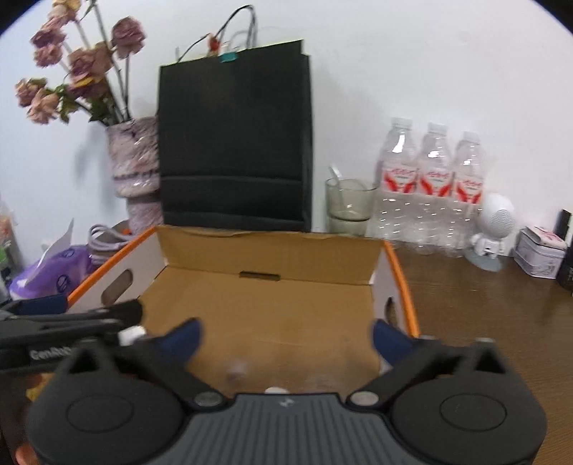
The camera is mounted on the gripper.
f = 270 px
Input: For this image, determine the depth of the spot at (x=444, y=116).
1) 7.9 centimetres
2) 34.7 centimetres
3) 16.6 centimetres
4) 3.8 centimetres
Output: 2
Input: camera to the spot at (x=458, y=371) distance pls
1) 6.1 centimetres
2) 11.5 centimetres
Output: 1
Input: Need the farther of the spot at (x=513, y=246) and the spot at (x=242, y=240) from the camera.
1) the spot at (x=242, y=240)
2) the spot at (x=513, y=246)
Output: 2
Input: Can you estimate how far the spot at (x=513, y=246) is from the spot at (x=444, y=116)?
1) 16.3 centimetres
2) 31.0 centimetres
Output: 2
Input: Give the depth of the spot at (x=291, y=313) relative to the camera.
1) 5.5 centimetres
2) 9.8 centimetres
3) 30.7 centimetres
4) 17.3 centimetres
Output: 3
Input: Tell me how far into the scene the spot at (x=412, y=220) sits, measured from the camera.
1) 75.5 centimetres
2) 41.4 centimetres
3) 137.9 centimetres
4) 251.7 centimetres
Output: 2
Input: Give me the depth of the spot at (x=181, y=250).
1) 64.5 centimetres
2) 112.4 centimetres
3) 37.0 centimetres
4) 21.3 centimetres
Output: 3
